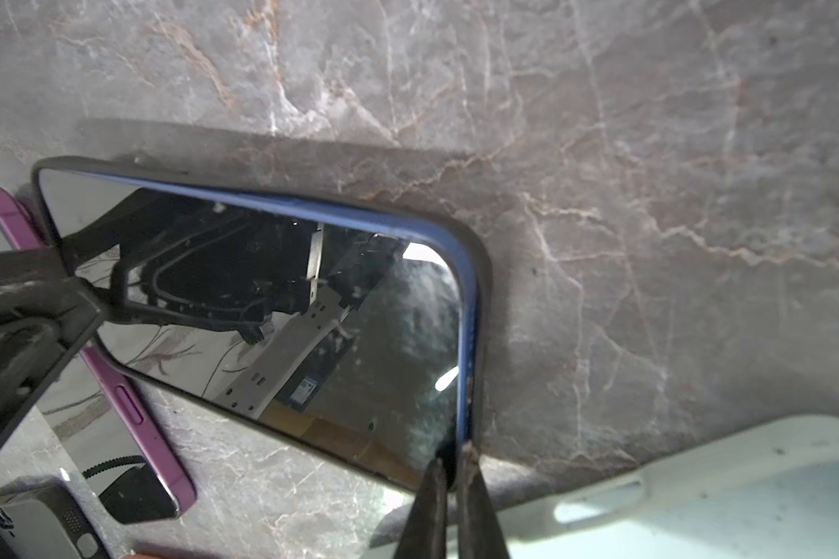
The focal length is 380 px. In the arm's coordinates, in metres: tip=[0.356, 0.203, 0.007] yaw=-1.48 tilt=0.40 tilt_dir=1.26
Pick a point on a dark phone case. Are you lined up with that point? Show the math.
Dark phone case: at (482, 278)
Spot straight below the gripper: (464, 446)
Error right in the picture ≈ 0.004 m
Error up in the picture ≈ 0.048 m
Picture right, in the arm's axes = (cos(yaw), sin(yaw)) = (cos(-1.48), sin(-1.48)) = (0.091, -0.996)
Picture up, in the arm's axes = (-sin(yaw), cos(yaw)) = (0.996, 0.091)
Move = error right · picture right + error up · picture up = 0.004 · (0.091, -0.996) + 0.048 · (0.996, 0.091) = (0.048, 0.000) m
Goal = tip + move = (0.356, 0.203) + (0.048, 0.000) = (0.404, 0.203) m
Distance to move = √(0.048² + 0.000²) = 0.048 m
Lined up (within 0.02 m)? 0.048 ≥ 0.02, so no
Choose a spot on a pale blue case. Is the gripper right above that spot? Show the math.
Pale blue case: at (712, 528)
Spot straight below the gripper: (464, 446)
Error right in the picture ≈ 0.058 m
Error up in the picture ≈ 0.000 m
Picture right, in the arm's axes = (cos(yaw), sin(yaw)) = (cos(-1.48), sin(-1.48)) = (0.091, -0.996)
Picture up, in the arm's axes = (-sin(yaw), cos(yaw)) = (0.996, 0.091)
Move = error right · picture right + error up · picture up = 0.058 · (0.091, -0.996) + 0.000 · (0.996, 0.091) = (0.005, -0.058) m
Goal = tip + move = (0.356, 0.203) + (0.005, -0.058) = (0.361, 0.145) m
Distance to move = √(0.005² + (-0.058)²) = 0.058 m
Lined up (within 0.02 m)? 0.058 ≥ 0.02, so no
